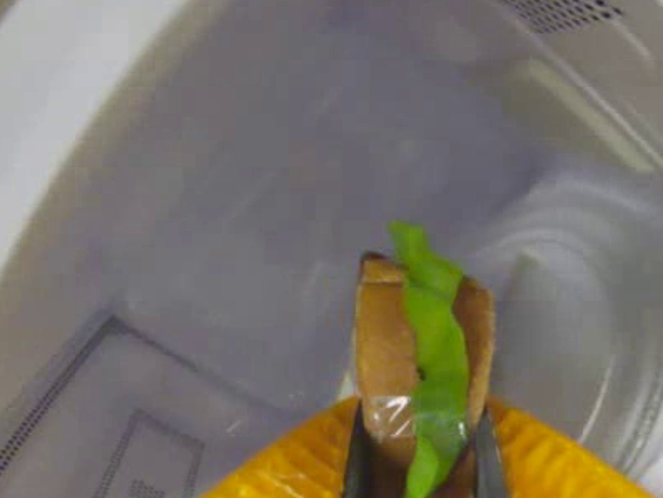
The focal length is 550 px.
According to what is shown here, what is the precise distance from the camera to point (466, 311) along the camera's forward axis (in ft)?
0.43

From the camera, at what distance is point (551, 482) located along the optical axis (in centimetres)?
9.6

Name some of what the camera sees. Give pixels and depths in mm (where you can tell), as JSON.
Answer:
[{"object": "glass turntable", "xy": [647, 316]}, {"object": "sandwich", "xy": [421, 376], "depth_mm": 124}]

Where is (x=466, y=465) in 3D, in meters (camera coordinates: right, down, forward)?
(0.030, 0.060, 0.117)

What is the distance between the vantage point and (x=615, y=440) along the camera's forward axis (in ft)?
0.58

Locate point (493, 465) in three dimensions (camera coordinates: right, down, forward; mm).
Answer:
(33, 54, 104)

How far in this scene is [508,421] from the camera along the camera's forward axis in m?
0.12

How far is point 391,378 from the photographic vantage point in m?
0.13

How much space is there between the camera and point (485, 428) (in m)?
0.12

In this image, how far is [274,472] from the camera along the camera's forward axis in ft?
0.35

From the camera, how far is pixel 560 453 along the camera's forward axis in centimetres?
10.6
